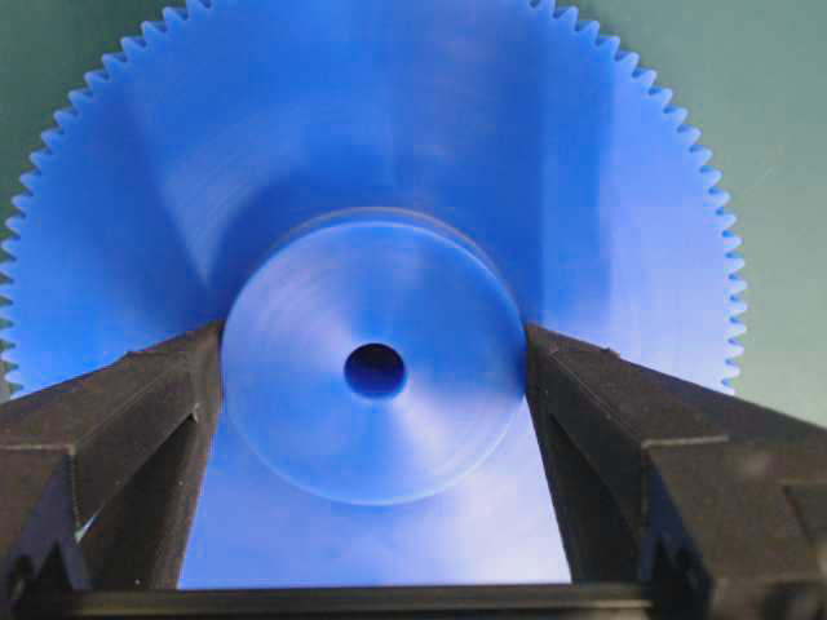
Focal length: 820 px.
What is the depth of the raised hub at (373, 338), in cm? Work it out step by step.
Real span ≈ 6.2 cm
Edge pixels: (373, 209), (373, 503)
Span in the image = 503 - 209 = 294 px
Distance = focal length * real span / span in the image = 820 * 6.2 / 294 = 17.3 cm
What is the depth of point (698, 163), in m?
0.170
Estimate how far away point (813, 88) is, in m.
0.178
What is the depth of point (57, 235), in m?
0.170
